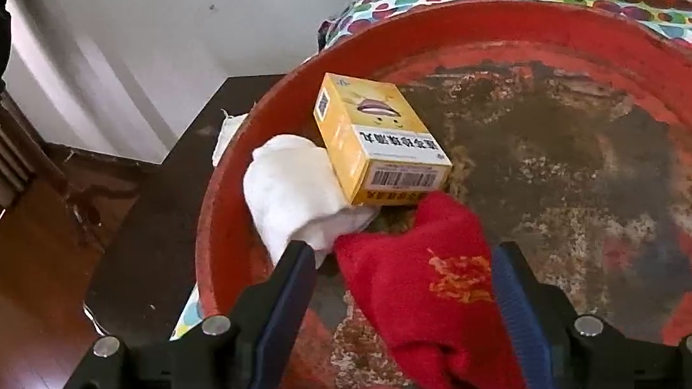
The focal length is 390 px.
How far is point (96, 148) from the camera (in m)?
1.321
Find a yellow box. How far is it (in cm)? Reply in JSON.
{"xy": [372, 138], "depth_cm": 19.5}
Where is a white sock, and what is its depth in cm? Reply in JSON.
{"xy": [292, 192], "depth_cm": 18.6}
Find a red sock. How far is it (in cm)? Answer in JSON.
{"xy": [435, 304], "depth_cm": 12.3}
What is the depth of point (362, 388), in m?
0.152
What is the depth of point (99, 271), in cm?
41.5
